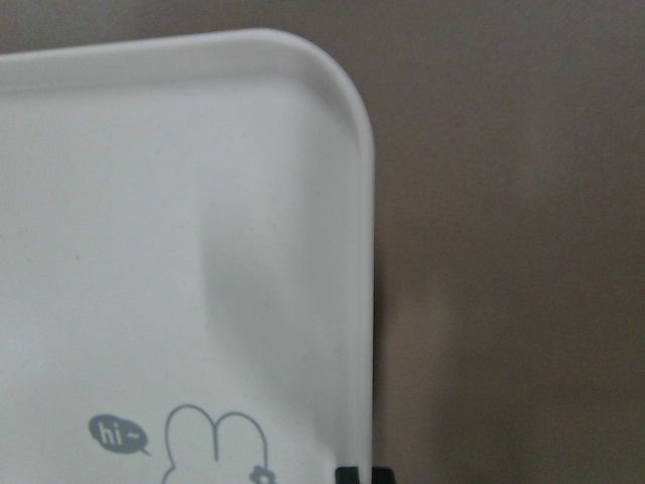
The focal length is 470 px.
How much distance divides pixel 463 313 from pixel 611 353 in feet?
0.200

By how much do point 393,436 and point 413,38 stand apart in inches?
7.58

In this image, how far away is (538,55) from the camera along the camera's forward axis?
19.2 cm

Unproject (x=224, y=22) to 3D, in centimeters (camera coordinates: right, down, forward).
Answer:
(-5.3, -11.7, 25.0)

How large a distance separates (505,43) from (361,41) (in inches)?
2.56

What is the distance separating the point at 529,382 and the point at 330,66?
0.561 feet

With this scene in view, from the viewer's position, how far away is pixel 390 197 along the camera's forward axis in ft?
0.736

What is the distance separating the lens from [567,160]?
0.193 meters

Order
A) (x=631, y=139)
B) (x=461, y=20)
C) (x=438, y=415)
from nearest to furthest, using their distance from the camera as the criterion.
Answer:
(x=631, y=139)
(x=461, y=20)
(x=438, y=415)

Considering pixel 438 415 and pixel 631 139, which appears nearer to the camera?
pixel 631 139

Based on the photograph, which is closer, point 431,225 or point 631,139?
point 631,139

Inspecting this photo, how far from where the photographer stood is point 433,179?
215mm

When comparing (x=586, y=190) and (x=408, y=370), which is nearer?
(x=586, y=190)

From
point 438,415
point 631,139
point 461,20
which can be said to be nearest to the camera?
point 631,139

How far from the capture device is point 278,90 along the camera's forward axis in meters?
0.218

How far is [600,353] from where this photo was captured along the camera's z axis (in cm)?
19.5

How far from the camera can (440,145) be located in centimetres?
21.2

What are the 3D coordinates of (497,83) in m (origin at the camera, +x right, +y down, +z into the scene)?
(0.075, -0.068, 0.200)

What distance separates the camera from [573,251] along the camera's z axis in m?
0.195

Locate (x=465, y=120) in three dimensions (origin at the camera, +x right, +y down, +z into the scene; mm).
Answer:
(63, -53, 207)

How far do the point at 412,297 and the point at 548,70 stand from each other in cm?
11.5

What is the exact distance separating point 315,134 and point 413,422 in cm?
14.9

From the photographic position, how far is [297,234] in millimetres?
215
